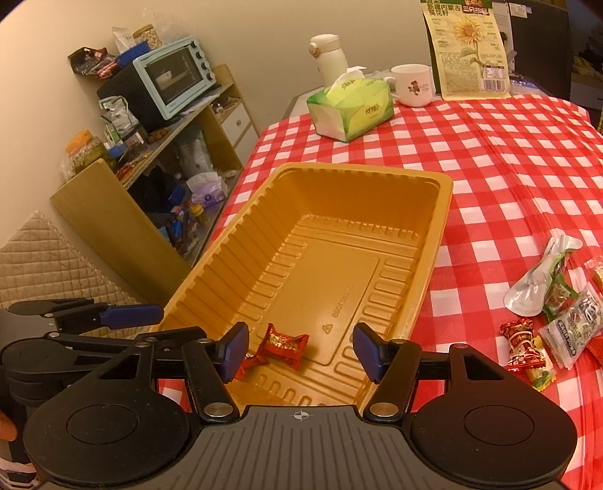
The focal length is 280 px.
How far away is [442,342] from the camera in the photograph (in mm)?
211

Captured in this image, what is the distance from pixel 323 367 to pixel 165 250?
27.77 inches

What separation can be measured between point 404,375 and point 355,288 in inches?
8.01

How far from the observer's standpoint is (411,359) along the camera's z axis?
0.08 metres

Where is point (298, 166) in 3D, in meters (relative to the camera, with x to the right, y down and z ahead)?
(-0.003, -0.115, 0.332)

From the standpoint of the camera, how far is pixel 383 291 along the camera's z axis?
262 millimetres

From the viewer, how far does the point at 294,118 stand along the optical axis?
59.8cm

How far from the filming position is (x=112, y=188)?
1.989ft

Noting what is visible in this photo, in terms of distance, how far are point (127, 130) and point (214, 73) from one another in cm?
54.4

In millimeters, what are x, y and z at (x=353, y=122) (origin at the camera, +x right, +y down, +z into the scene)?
(91, -239, 441)

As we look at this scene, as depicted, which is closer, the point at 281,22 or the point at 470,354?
the point at 470,354

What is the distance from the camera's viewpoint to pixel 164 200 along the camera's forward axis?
39.98 inches

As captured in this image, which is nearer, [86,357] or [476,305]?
[86,357]

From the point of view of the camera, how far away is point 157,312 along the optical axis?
7.94 inches

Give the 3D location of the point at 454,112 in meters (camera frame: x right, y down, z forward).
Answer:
(0.303, -0.294, 0.439)

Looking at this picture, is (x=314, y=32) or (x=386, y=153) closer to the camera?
(x=386, y=153)

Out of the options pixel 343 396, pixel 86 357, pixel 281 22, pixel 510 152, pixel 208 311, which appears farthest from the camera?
pixel 281 22

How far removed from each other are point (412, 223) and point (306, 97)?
0.63 meters

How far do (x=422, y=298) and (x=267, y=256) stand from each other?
198mm

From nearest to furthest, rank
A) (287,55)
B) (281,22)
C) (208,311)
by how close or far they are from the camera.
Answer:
(208,311) → (281,22) → (287,55)

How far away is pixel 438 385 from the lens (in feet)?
0.61

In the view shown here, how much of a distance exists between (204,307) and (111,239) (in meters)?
0.74

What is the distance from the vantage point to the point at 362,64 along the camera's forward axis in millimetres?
1021
